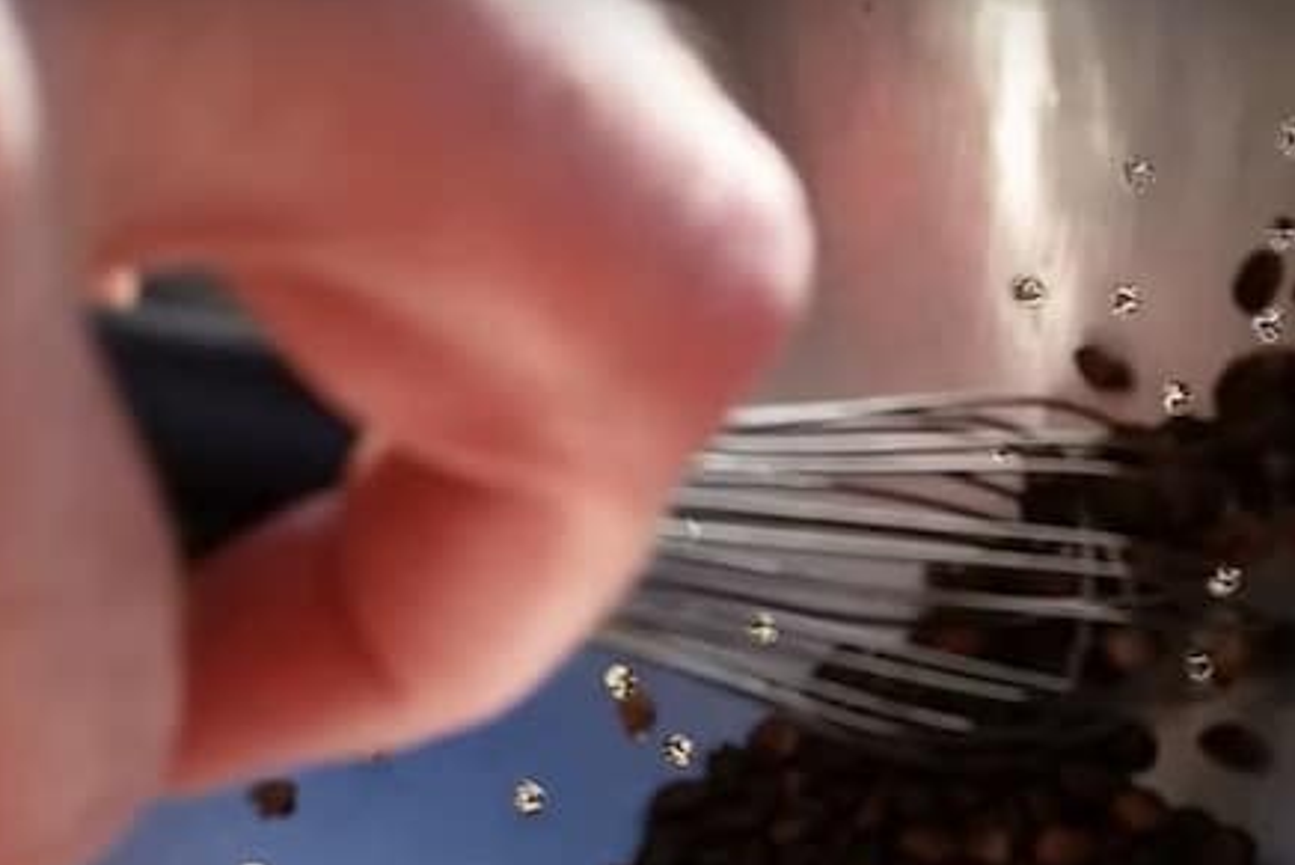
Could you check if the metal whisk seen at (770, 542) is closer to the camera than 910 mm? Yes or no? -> Yes
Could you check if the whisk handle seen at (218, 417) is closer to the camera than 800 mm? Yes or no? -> Yes
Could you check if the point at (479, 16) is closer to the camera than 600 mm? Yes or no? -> Yes
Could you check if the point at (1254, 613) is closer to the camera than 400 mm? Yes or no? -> No
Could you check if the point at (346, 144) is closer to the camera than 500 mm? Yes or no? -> Yes
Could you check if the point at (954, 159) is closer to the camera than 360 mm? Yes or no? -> No
